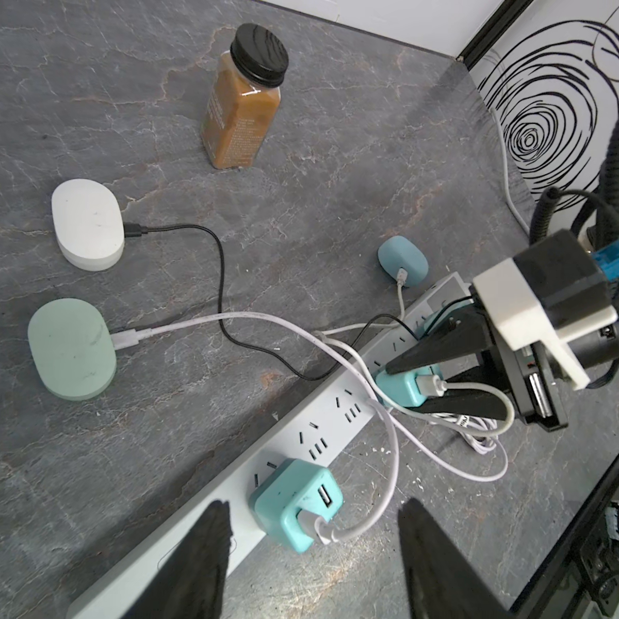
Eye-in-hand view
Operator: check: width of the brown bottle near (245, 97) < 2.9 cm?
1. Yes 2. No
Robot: 2.
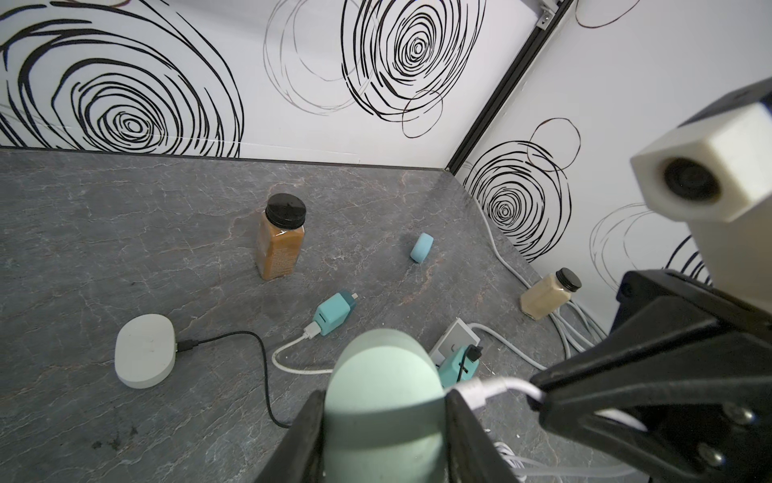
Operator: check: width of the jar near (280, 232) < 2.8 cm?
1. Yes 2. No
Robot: 2.
